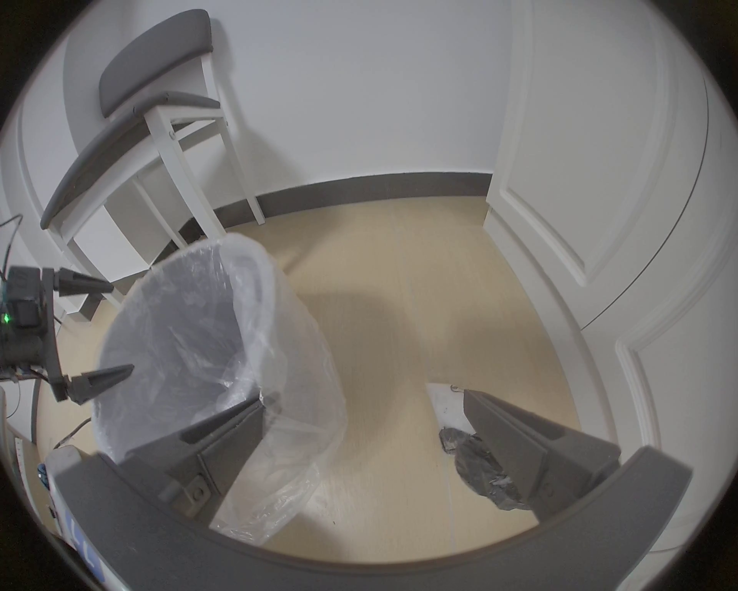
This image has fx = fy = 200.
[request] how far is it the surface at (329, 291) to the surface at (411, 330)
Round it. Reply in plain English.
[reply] About 8 inches apart.
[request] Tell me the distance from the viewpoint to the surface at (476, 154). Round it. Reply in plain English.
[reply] Its depth is about 21 inches.
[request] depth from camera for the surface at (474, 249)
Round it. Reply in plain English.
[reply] I'd estimate 19 inches.
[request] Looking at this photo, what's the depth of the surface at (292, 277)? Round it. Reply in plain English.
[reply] 18 inches, roughly.
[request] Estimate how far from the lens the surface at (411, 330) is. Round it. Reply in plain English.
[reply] Depth: 14 inches.
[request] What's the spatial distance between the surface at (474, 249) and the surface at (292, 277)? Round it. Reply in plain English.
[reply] It comes to 18 inches.
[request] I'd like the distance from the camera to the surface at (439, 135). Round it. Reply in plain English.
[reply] The surface at (439, 135) sits about 19 inches away.
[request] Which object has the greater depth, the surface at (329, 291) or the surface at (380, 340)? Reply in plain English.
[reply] Looks like the surface at (329, 291).
